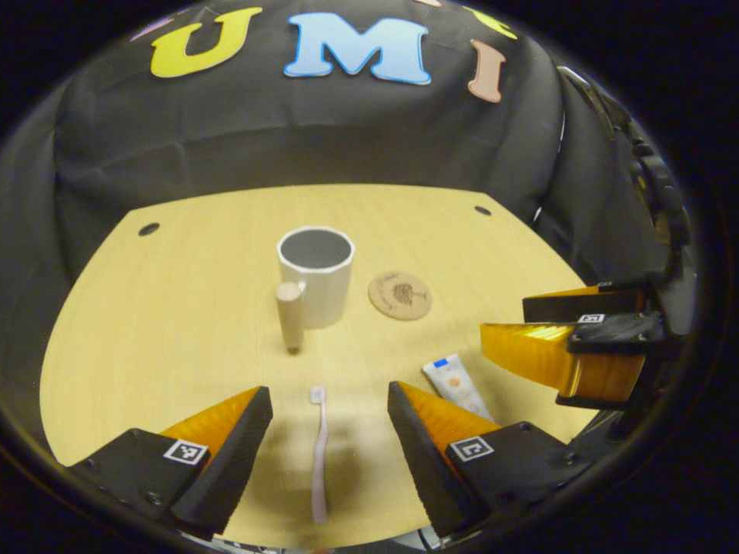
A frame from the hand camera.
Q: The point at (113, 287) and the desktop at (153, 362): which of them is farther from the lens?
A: the point at (113, 287)
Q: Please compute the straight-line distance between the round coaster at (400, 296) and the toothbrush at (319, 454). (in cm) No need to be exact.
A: 25 cm
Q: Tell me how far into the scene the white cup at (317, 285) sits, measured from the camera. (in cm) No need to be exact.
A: 24 cm
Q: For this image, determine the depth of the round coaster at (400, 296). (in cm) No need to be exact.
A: 35 cm
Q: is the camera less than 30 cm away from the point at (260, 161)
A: no
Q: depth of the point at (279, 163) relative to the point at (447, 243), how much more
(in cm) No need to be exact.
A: 7 cm
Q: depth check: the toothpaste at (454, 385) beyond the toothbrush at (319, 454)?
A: yes
